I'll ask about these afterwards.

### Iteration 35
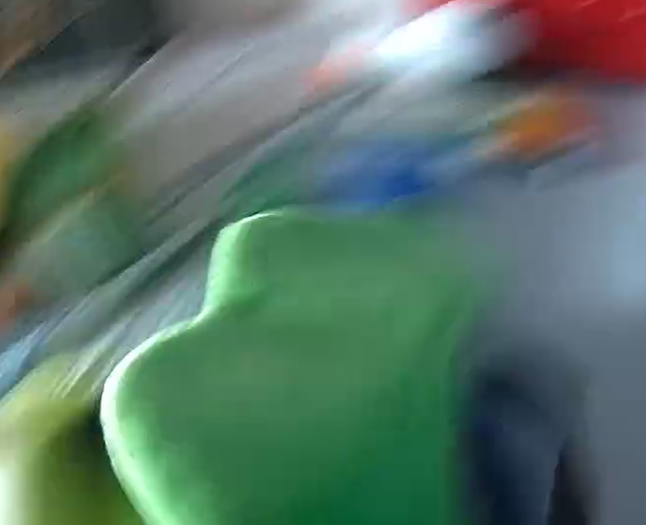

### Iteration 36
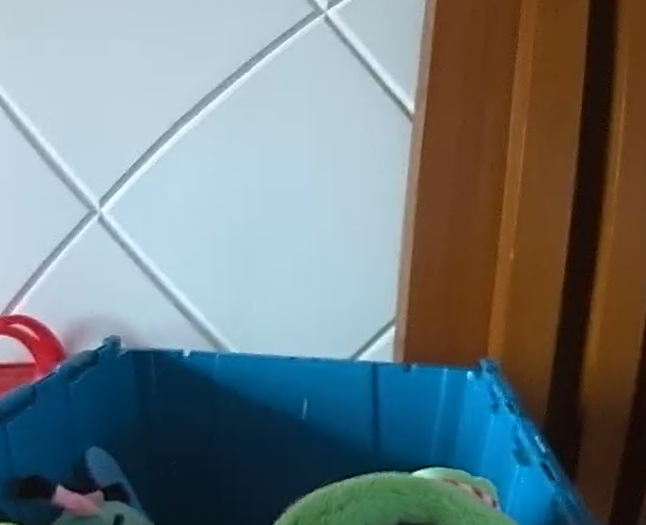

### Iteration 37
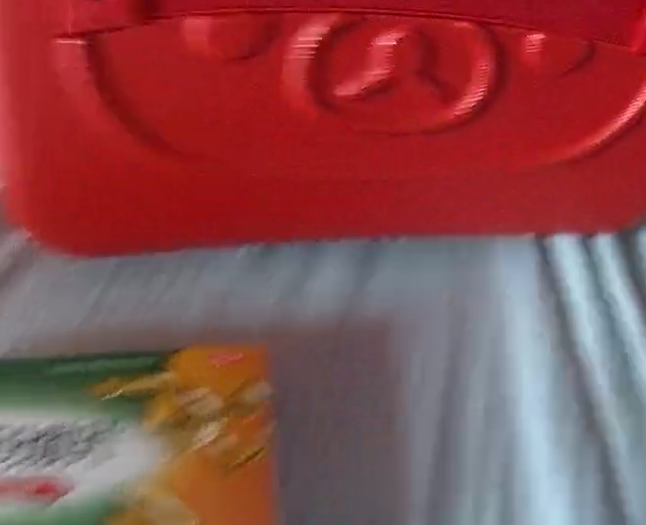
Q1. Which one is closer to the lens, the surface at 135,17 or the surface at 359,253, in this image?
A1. The surface at 135,17.

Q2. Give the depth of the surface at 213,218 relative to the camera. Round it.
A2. Approx. 19 centimeters.

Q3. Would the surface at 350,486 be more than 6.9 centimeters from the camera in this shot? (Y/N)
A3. Y.

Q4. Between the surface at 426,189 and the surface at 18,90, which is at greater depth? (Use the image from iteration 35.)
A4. The surface at 18,90.

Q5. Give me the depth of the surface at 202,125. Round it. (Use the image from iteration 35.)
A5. Approx. 49 centimeters.

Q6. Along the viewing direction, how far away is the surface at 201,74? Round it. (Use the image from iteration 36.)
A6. Approx. 81 centimeters.

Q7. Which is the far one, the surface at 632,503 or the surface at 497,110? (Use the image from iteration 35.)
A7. The surface at 497,110.

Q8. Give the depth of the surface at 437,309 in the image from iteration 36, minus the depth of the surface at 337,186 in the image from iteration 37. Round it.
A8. 57 centimeters.

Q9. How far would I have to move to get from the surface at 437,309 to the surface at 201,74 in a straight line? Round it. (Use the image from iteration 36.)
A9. Approx. 46 centimeters.

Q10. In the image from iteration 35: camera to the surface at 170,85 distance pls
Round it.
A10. Approx. 56 centimeters.

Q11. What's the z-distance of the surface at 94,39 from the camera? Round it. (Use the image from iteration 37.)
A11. Approx. 14 centimeters.

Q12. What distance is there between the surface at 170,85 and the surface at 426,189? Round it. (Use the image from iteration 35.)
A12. Approx. 31 centimeters.

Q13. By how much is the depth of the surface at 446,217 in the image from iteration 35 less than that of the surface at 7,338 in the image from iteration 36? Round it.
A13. 41 centimeters.

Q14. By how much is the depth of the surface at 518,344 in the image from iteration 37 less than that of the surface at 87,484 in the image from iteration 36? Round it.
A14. 28 centimeters.

